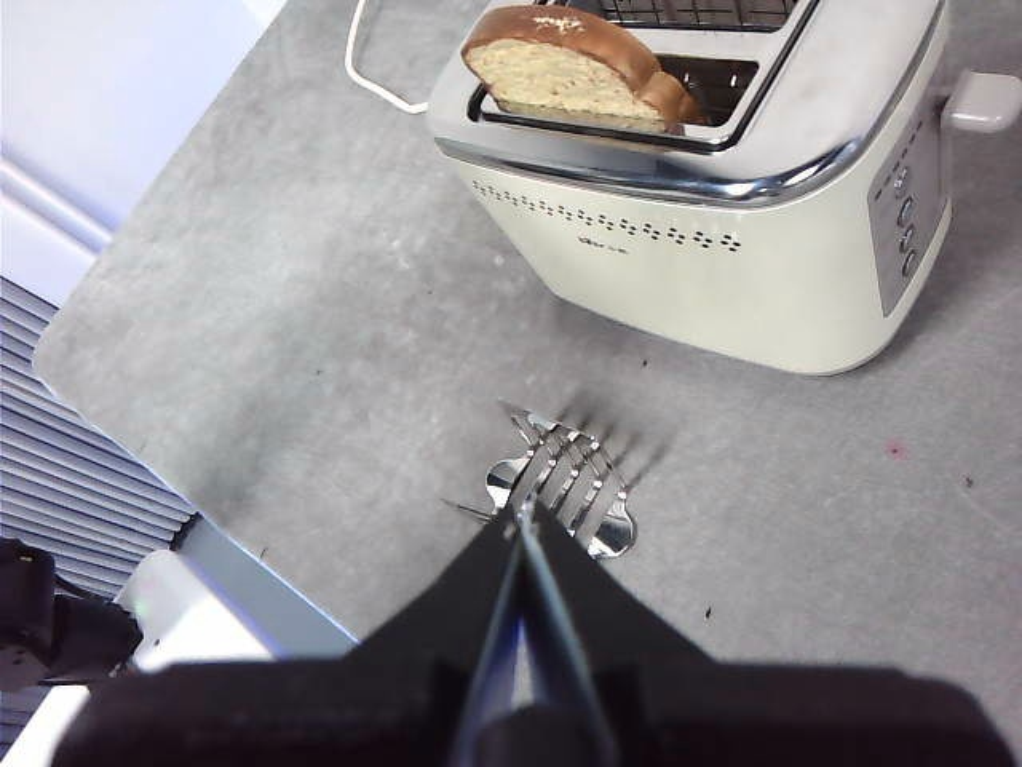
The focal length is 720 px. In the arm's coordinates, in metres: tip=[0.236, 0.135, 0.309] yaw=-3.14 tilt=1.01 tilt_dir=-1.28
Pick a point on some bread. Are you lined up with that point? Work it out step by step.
Bread: pixel (559, 63)
Going straight down, the gripper lands at: (768, 754)
Offset right in the image ≈ -0.016 m
Offset up in the image ≈ 0.247 m
Image right, in the arm's axes = (cos(yaw), sin(yaw)) = (cos(-3.14), sin(-3.14)) = (-1.000, -0.002)
Image up, in the arm's axes = (-sin(yaw), cos(yaw)) = (0.002, -1.000)
Move = offset right * image right + offset up * image up = -0.016 * (-1.000, -0.002) + 0.247 * (0.002, -1.000) = (0.016, -0.247) m
Target = tip + move = (0.236, 0.135) + (0.016, -0.247) = (0.252, -0.112) m
Length of the move = sqrt(0.016^2 + (-0.247)^2) = 0.248 m
Lined up (within 0.02 m)? 0.248 >= 0.02, so no
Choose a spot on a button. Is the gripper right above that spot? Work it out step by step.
Button: pixel (903, 179)
Going straight down, the gripper lands at: (768, 754)
Offset right in the image ≈ 0.110 m
Offset up in the image ≈ 0.204 m
Image right, in the arm's axes = (cos(yaw), sin(yaw)) = (cos(-3.14), sin(-3.14)) = (-1.000, -0.002)
Image up, in the arm's axes = (-sin(yaw), cos(yaw)) = (0.002, -1.000)
Move = offset right * image right + offset up * image up = 0.110 * (-1.000, -0.002) + 0.204 * (0.002, -1.000) = (-0.110, -0.204) m
Target = tip + move = (0.236, 0.135) + (-0.110, -0.204) = (0.126, -0.069) m
Length of the move = sqrt((-0.110)^2 + (-0.204)^2) = 0.232 m
Lined up (within 0.02 m)? 0.232 >= 0.02, so no
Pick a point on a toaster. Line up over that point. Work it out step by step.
Toaster: pixel (772, 232)
Going straight down, the gripper lands at: (768, 754)
Offset right in the image ≈ 0.053 m
Offset up in the image ≈ 0.175 m
Image right, in the arm's axes = (cos(yaw), sin(yaw)) = (cos(-3.14), sin(-3.14)) = (-1.000, -0.002)
Image up, in the arm's axes = (-sin(yaw), cos(yaw)) = (0.002, -1.000)
Move = offset right * image right + offset up * image up = 0.053 * (-1.000, -0.002) + 0.175 * (0.002, -1.000) = (-0.053, -0.175) m
Target = tip + move = (0.236, 0.135) + (-0.053, -0.175) = (0.183, -0.040) m
Length of the move = sqrt((-0.053)^2 + (-0.175)^2) = 0.183 m
Lined up already (within 0.02 m)? 0.183 >= 0.02, so no
